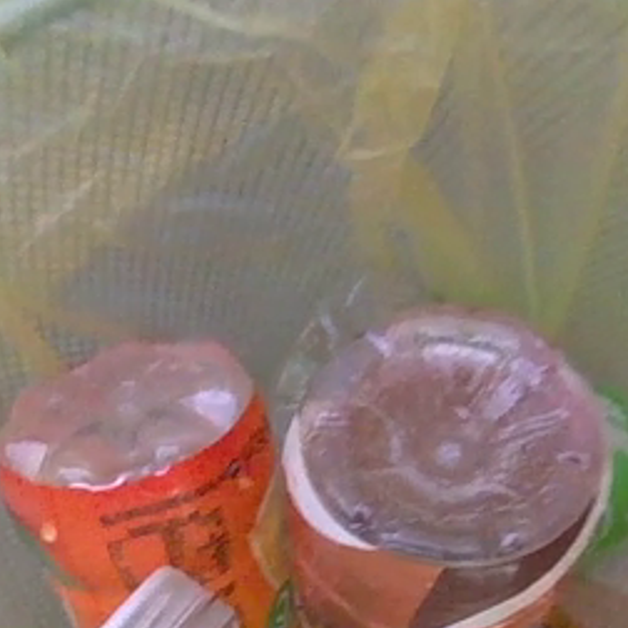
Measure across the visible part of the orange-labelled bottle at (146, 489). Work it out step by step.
Physical span ≈ 6.0 cm
Edges: (1, 492), (268, 488)
Span in pixels = √((268 − 1)² + (492 − 488)²) = 267 px
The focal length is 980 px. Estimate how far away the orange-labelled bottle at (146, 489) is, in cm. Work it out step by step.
Depth = focal length × physical span ÷ span in pixels = 980 × 6.0 ÷ 267 = 22.0 cm
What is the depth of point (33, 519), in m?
0.217
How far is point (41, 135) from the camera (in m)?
0.188
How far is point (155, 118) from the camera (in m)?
0.195
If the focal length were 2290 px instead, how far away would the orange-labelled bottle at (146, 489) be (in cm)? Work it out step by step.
Depth = focal length × physical span ÷ span in pixels = 2290 × 6.0 ÷ 267 = 51.5 cm
